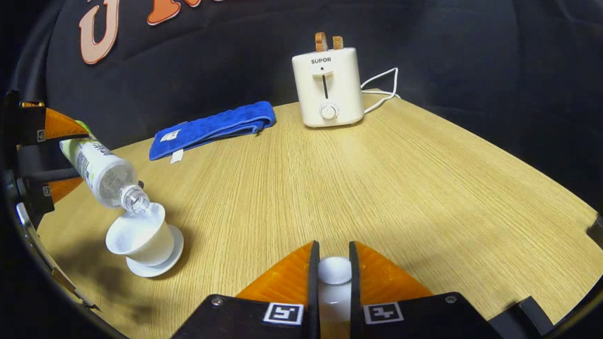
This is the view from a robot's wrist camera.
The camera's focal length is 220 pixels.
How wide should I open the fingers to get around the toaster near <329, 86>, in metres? About 0.125 metres
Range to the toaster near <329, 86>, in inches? About 16.1 inches
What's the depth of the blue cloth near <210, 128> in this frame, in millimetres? About 498 millimetres
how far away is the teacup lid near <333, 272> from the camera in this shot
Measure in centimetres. About 11.0 centimetres
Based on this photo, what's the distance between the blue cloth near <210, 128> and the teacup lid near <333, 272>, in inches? About 20.0 inches
